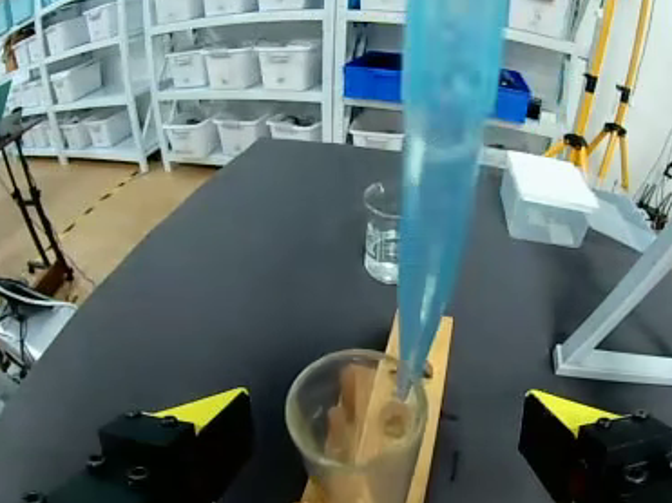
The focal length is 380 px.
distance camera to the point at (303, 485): 0.22 metres
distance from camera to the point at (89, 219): 1.96 metres
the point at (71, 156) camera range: 2.61 metres
